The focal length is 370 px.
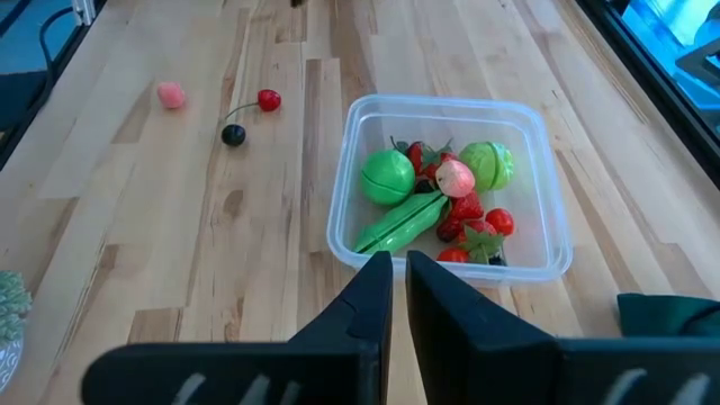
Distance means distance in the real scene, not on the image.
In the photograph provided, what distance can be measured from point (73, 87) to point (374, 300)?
62.4 centimetres

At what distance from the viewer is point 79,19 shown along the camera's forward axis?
0.608 metres

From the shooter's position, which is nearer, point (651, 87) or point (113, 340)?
point (113, 340)

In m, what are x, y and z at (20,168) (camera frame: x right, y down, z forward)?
(-0.398, -0.043, 0.422)

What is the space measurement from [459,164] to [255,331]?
9.25 inches

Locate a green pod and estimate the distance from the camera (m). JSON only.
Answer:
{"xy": [402, 221], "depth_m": 0.338}

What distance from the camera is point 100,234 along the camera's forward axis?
14.56 inches

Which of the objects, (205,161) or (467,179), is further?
(205,161)

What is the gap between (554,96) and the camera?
19.04 inches

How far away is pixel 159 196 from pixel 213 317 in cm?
16.1

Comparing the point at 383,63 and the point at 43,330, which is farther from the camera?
the point at 383,63

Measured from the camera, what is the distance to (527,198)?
0.379 m

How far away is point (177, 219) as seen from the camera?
1.245 feet

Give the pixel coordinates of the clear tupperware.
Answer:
(527, 137)

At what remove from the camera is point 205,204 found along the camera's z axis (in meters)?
0.390

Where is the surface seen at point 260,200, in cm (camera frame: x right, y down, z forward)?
(-10.9, -0.4, 39.2)

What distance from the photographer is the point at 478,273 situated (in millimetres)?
280

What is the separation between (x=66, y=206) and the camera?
15.35 inches

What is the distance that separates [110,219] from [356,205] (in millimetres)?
259

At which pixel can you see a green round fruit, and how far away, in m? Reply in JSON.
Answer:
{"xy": [387, 178], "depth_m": 0.360}
